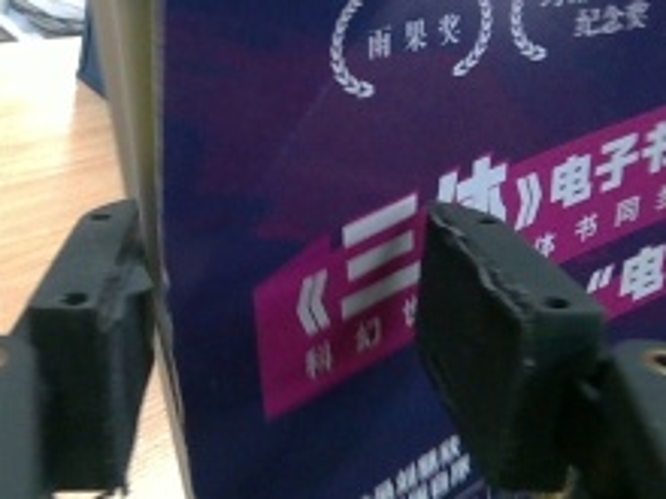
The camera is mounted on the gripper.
i need the depth for pixel 331,303
In meters, please. Answer in JSON.
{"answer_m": 0.111}
Find the depth of pixel 561,125. In meters, please. Answer in JSON.
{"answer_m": 0.124}
How far is pixel 164,176 from me, looking through this camera? In meters, please. Answer in JSON.
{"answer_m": 0.089}
Pixel 243,192: less than 0.05 m from camera? Answer in JSON.
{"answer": false}
Taking depth into account, what's the distance between pixel 313,173 and pixel 243,192? In meters, please. Answer in JSON.
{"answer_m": 0.012}
Determine whether pixel 86,464 is positioned at a distance of less than 0.04 m from the camera. Answer in JSON.
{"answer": false}
